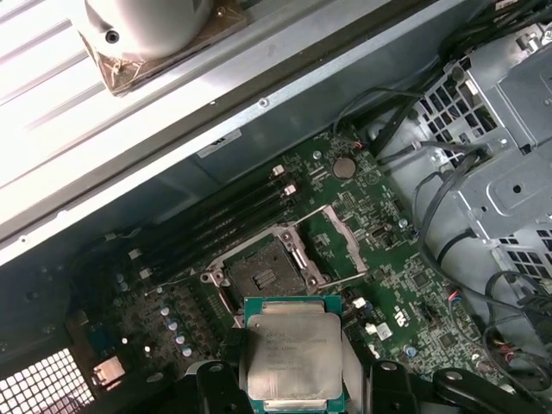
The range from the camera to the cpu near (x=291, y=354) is 6.1 inches.
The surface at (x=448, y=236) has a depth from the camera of 12.7 inches.
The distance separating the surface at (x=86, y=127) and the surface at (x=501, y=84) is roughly 14.5 inches.
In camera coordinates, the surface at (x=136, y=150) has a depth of 6.7 inches.
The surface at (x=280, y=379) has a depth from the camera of 6.0 inches.
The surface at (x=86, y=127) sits 13.7 inches from the camera.
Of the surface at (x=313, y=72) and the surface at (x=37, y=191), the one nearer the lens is the surface at (x=313, y=72).
